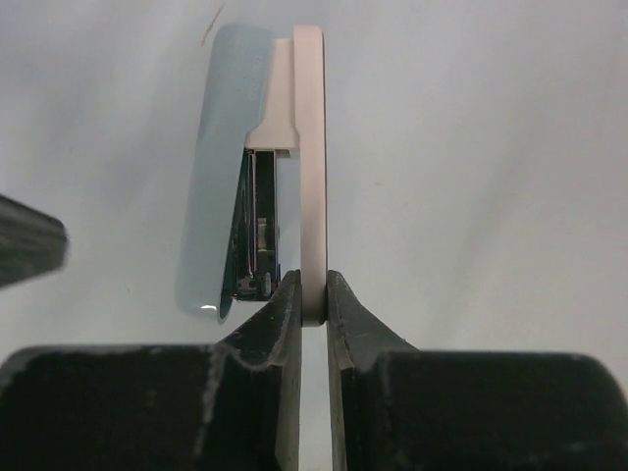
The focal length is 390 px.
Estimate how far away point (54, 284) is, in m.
0.178
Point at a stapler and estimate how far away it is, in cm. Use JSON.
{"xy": [262, 115], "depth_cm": 12.3}
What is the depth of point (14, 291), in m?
0.178
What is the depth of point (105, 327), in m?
0.175
